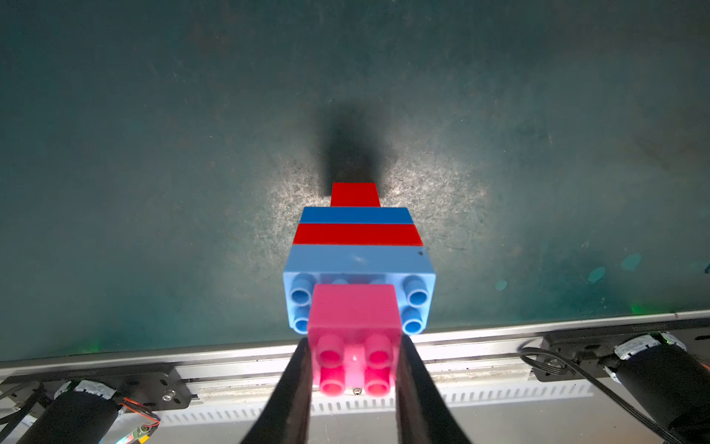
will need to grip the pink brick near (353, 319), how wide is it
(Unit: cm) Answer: 3.1 centimetres
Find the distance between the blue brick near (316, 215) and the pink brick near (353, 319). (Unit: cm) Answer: 5.9 centimetres
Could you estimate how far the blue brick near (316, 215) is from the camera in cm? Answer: 12.8 centimetres
